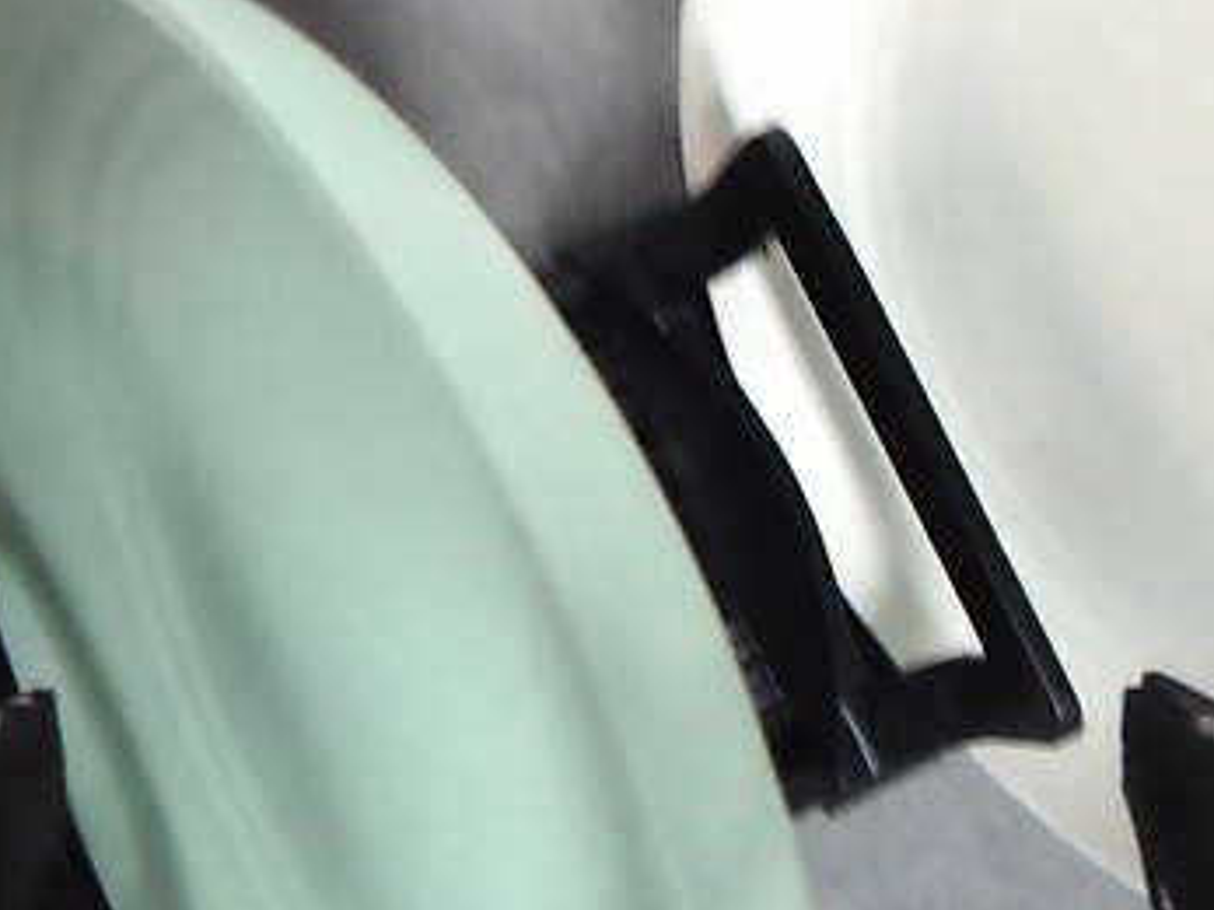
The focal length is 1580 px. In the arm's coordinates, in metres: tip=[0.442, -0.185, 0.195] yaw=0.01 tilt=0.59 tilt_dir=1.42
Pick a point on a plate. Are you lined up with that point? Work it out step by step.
Plate: pixel (365, 691)
Where the gripper would land: (595, 736)
Error right in the image ~ -0.023 m
Error up in the image ~ 0.008 m
Image right, in the arm's axes = (cos(yaw), sin(yaw)) = (cos(0.01), sin(0.01)) = (1.000, 0.010)
Image up, in the arm's axes = (-sin(yaw), cos(yaw)) = (-0.010, 1.000)
Move = error right * image right + error up * image up = -0.023 * (1.000, 0.010) + 0.008 * (-0.010, 1.000) = (-0.023, 0.008) m
Target = tip + move = (0.442, -0.185) + (-0.023, 0.008) = (0.419, -0.177) m
Length of the move = sqrt((-0.023)**2 + 0.008**2) = 0.024 m
Lined up (within 0.02 m)? 0.024 >= 0.02, so no
